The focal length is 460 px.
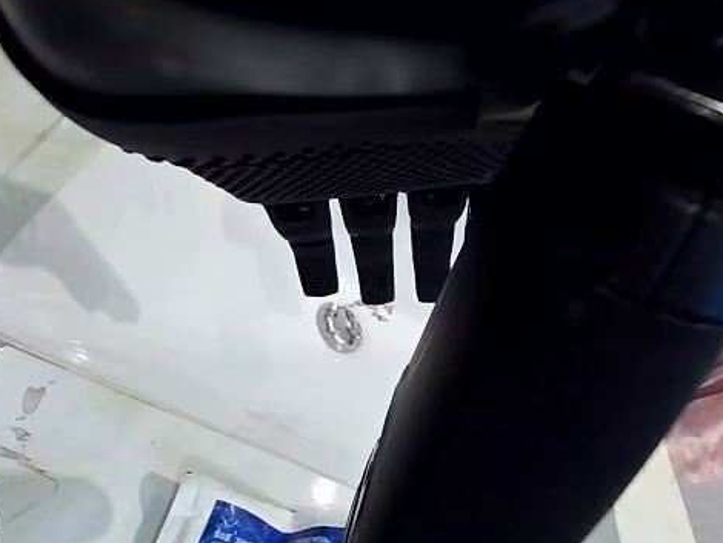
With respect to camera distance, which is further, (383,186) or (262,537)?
(262,537)

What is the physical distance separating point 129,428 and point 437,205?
14.4 centimetres

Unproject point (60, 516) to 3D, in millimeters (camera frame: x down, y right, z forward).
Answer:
(77, -93, 150)

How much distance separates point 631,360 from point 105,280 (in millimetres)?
212

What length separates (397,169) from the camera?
75 millimetres

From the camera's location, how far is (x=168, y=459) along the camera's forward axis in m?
0.179

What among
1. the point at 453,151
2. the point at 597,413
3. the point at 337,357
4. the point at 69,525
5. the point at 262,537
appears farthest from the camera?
the point at 337,357

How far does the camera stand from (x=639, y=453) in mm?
47

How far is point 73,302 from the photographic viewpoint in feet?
0.634

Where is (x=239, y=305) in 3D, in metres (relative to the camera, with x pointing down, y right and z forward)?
(0.029, -0.098, 0.393)

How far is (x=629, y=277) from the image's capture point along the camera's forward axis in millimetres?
41

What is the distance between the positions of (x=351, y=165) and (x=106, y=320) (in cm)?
16.6

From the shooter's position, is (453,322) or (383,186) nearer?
(453,322)

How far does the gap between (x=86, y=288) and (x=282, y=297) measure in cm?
23.8

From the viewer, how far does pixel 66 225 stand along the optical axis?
0.671 feet

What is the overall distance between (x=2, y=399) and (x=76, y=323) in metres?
0.038

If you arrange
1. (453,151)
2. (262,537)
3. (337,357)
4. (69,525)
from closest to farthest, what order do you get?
1. (453,151)
2. (69,525)
3. (262,537)
4. (337,357)

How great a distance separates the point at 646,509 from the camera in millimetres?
422

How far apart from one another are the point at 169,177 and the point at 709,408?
32.82 inches

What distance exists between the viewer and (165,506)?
0.168 meters

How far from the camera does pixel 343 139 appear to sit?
0.213ft

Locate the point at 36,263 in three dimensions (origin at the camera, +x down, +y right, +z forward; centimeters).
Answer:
(-0.2, -11.9, 18.8)

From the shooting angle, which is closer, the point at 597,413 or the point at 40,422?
the point at 597,413
